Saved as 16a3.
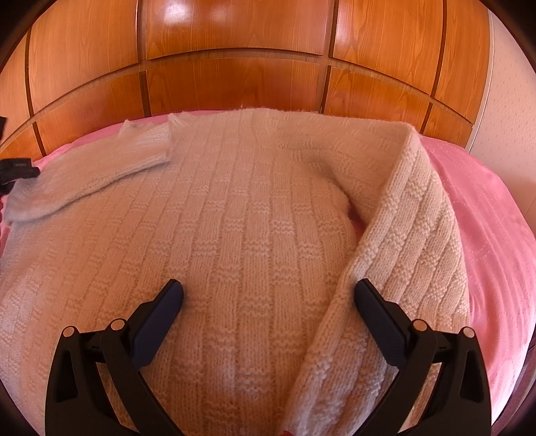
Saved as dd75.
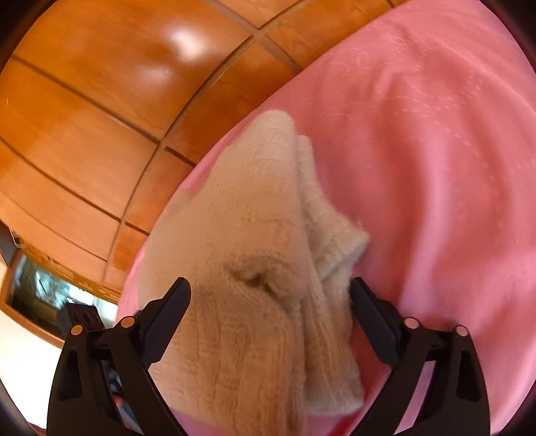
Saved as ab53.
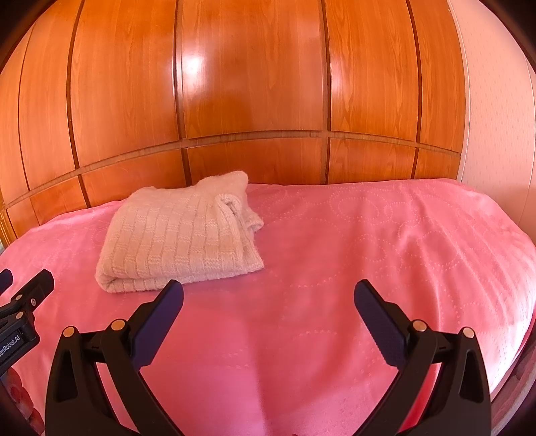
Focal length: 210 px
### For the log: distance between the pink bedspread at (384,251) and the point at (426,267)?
roughly 7.3 cm

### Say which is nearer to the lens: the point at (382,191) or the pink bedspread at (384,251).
the pink bedspread at (384,251)

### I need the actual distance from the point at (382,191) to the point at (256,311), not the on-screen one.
roughly 45.2 cm

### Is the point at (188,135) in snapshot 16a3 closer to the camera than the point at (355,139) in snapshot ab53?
yes

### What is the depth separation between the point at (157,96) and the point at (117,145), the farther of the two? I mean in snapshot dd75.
roughly 6.4 cm

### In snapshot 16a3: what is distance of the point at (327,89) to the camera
roughly 38.2 cm

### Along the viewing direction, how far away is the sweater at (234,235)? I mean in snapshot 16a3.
roughly 13.5 cm

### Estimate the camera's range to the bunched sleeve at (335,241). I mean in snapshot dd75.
roughly 10.9 cm

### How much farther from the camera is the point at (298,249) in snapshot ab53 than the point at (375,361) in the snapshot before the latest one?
22.3 cm

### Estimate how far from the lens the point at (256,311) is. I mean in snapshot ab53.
roughly 20.6 cm

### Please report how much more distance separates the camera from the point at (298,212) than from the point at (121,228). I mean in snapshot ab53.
roughly 14.8 cm

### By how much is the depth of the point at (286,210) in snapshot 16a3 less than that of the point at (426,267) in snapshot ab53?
7.8 cm

